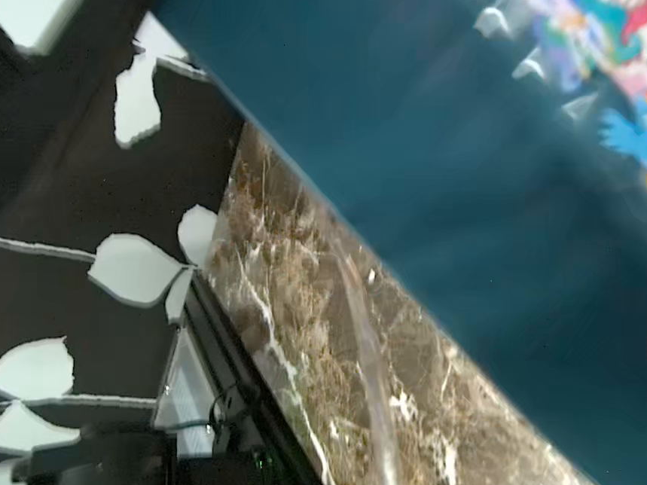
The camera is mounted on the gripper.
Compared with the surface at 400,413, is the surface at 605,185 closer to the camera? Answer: Yep
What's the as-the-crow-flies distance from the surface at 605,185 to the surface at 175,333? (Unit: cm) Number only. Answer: 60
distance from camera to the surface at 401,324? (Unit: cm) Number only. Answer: 29
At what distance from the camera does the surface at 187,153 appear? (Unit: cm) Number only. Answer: 60
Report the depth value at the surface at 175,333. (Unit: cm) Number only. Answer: 66
